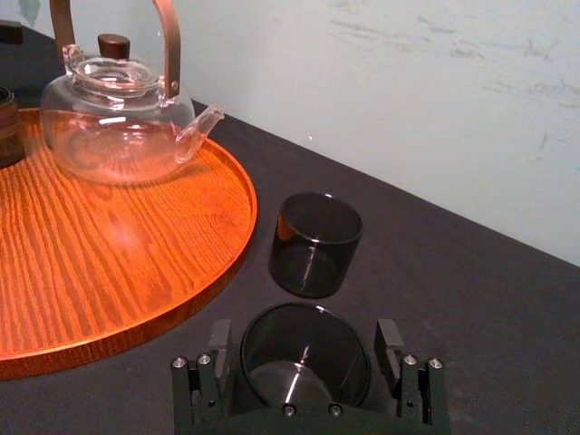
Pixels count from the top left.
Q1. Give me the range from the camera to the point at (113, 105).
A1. 12.2 in

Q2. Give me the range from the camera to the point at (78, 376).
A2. 7.8 in

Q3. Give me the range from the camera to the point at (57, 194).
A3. 12.5 in

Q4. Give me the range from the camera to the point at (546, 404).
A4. 9.5 in

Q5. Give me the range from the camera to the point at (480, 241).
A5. 15.5 in

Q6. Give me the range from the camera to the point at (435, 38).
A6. 15.0 in

